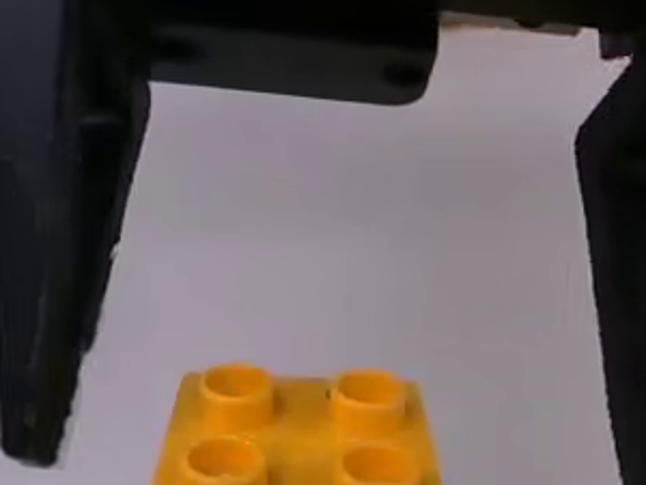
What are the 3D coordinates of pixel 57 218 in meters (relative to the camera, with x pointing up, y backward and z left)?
(0.003, -0.094, 0.030)

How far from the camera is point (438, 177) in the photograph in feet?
1.26

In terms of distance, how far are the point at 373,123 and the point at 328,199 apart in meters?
0.05

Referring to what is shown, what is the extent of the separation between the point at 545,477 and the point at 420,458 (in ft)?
0.70

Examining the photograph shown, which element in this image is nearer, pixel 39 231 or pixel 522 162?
pixel 39 231

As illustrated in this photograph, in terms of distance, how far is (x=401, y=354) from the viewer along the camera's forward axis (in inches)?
12.84

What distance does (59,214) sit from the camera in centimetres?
9.5

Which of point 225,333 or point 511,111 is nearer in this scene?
point 225,333

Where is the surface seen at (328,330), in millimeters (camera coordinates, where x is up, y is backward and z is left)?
(-35, -339, -2)

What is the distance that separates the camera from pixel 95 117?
0.13 meters

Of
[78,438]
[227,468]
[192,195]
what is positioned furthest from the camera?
[192,195]

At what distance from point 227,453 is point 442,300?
0.26m

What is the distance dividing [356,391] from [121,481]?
23.1 centimetres

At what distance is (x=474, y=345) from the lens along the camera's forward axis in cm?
32.4

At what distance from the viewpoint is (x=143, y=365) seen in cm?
34.3

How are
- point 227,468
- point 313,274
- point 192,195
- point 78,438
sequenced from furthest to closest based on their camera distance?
point 192,195
point 313,274
point 78,438
point 227,468

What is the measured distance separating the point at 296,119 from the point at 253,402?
1.112ft

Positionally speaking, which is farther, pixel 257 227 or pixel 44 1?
pixel 257 227

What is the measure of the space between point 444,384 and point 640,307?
203mm

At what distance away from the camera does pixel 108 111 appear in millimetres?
128

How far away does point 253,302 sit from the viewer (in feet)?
1.16

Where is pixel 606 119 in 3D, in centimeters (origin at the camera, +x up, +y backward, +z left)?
(2.0, -13.8, -4.6)

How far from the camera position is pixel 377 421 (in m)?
0.10
